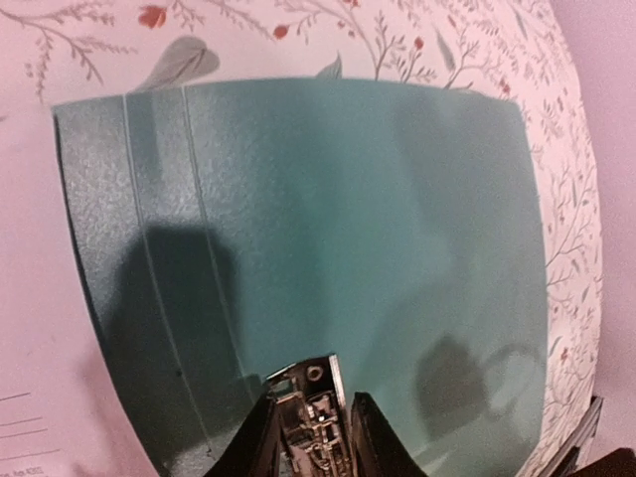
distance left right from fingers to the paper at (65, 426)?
Roughly 0.081 m to the left.
